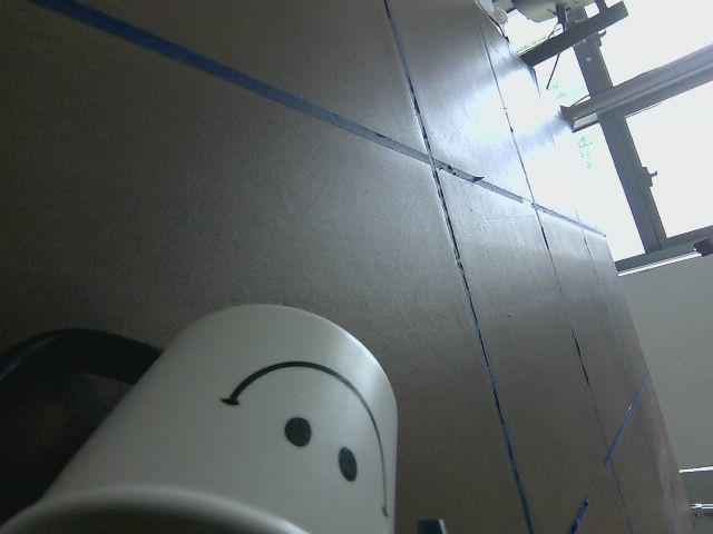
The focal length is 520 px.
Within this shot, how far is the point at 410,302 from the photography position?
38.2 centimetres

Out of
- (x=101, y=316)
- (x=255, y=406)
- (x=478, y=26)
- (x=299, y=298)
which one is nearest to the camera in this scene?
(x=255, y=406)

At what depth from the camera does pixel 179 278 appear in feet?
0.717

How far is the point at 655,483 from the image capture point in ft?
3.275

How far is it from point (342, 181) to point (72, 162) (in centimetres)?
18.7

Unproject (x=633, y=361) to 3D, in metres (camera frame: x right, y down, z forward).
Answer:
(0.651, 0.215, 1.220)

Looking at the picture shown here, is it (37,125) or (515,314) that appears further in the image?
(515,314)

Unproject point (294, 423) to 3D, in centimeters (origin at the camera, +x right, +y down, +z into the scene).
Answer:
(-1.3, 3.3, 11.0)

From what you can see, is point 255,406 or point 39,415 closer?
point 255,406

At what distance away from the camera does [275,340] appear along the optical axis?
134mm

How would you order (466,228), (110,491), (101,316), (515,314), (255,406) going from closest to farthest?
(110,491) → (255,406) → (101,316) → (466,228) → (515,314)

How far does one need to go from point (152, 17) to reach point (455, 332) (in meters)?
0.311

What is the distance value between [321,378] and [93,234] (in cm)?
11.8

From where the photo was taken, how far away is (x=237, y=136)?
0.908 feet

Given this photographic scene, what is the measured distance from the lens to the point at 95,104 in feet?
0.688

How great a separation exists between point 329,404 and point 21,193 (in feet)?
0.436

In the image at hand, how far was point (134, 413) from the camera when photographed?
110 mm

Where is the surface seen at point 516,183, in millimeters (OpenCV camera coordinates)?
(236, -129, 767)

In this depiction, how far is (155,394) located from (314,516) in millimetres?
46

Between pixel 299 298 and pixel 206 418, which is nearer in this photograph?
pixel 206 418

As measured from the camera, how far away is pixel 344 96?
39.3 cm

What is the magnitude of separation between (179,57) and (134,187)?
84 mm

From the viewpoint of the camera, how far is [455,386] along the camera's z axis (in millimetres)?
403
